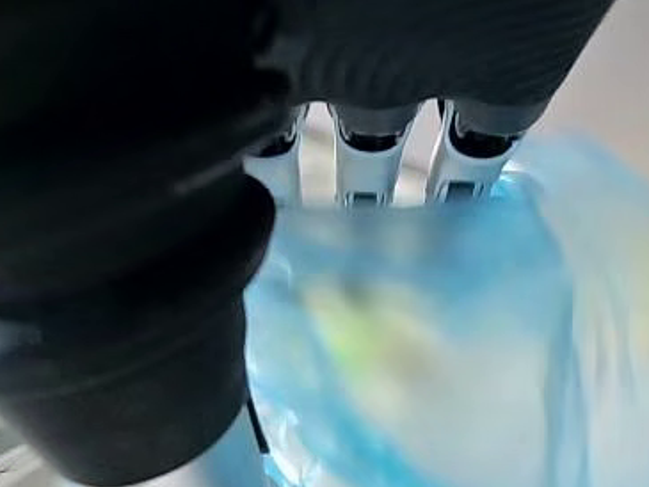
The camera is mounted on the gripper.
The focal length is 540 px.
**Let me know the depth of the surface at (x=203, y=368). I need it in millimeters. Answer in a sentence.**
The depth is 81mm.

**The surface at (x=253, y=425) vs the surface at (x=32, y=377), which is nearer the lens? Answer in a sentence.**
The surface at (x=32, y=377) is closer to the camera.

**Need the farther of the surface at (x=224, y=466) and the surface at (x=178, y=368) from the camera. Answer in a sentence.**
The surface at (x=224, y=466) is the more distant one.

